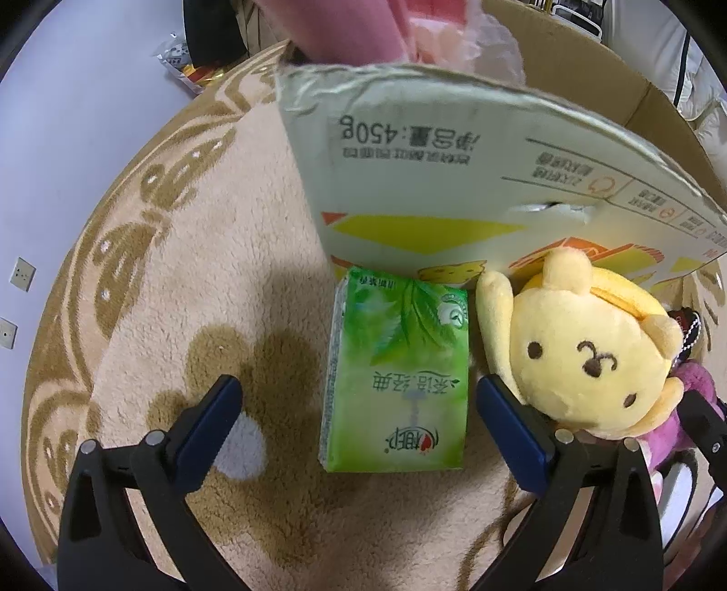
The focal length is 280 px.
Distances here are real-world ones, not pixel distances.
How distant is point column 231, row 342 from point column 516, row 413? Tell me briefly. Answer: roughly 0.13 meters
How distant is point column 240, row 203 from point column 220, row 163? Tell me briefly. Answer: roughly 0.06 meters
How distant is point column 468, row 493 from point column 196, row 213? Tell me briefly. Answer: roughly 0.23 meters
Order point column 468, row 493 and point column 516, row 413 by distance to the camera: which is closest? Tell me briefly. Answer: Point column 516, row 413, I think.
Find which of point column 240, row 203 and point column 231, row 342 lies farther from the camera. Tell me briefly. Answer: The more distant is point column 240, row 203.
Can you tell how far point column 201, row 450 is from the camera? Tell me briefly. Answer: The camera is 0.07 meters from point column 201, row 450.
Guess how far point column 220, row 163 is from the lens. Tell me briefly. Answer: The camera is 0.18 meters from point column 220, row 163.
